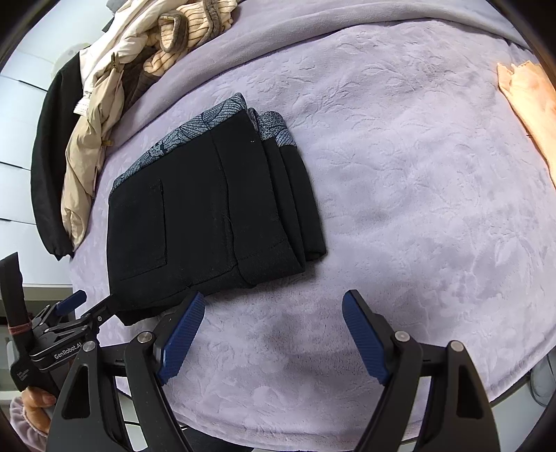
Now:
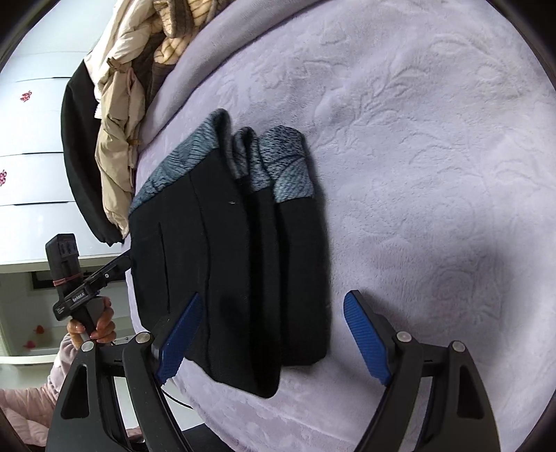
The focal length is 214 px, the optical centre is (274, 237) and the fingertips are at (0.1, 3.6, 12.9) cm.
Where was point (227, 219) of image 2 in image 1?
[247, 155]
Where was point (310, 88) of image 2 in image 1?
[290, 93]
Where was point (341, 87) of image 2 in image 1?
[309, 93]
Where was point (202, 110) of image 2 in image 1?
[194, 108]
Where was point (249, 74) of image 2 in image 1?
[245, 83]
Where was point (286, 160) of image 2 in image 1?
[280, 127]
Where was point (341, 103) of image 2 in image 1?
[310, 101]
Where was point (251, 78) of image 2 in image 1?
[247, 85]
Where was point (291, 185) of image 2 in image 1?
[285, 138]
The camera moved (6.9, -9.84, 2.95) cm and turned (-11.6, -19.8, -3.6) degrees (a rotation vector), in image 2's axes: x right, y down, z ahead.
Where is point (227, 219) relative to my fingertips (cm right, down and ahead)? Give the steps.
In image 1: (247, 155)
Lens distortion: small
With the camera's turn undone = (247, 155) rotated by (11.6, 19.8, 3.6) degrees = (331, 98)
Disparity in y = 98 − 219 = -121 px
Pixels from centre = 98 − 237 = -139 px
Depth = (focal length × move down − pixels from centre × move ahead) / disparity = (214 × (-9.84) − (-139) × 2.95) / (-121) = (-2105.76 − (-410.05)) / (-121) = -1695.71 / (-121) = 14.0 cm
Right of the camera = (x − centre x) × depth / focal length = (227 − 274) × 14.0 / 214 = -3.1 cm
Down from the camera = (y − centre y) × depth / focal length = (219 − 237) × 14.0 / 214 = -1.2 cm
Offset = (right, down, depth) − fingertips = (-3.1, -1.2, 14.0) − (0.1, 3.6, 12.9) = (-3.2, -4.8, 1.1) cm
Is that point where the fingertips would close? no
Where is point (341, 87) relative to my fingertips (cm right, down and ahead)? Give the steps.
In image 1: (309, 93)
Lens distortion: too large to triangulate
Estimated depth ≈ 11.2 cm
Right of the camera ≈ 4.4 cm
Down from the camera ≈ -10.0 cm
Offset = (right, down, depth) − fingertips = (4.4, -10.0, 11.2) − (0.1, 3.6, 12.9) = (4.3, -13.6, -1.7) cm
Is that point where the fingertips would close? no
